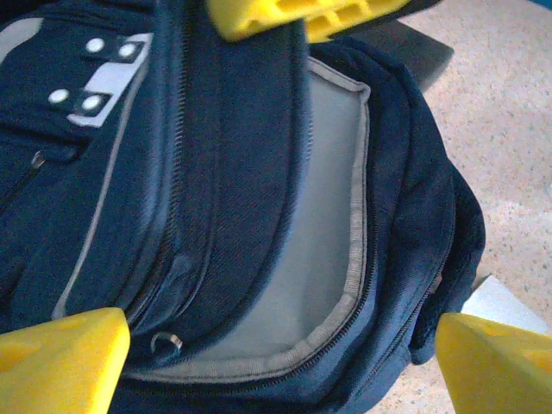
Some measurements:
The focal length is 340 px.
How far away is the bag @ (332,233) from the hand's fingertips?
About 5.5 inches.

Gripper needs to go left or right to reach the zipper @ (37,161)?
Left.

What is the remaining forward travel for the fingers to reach the zipper @ (37,161)?
About 6.5 inches.

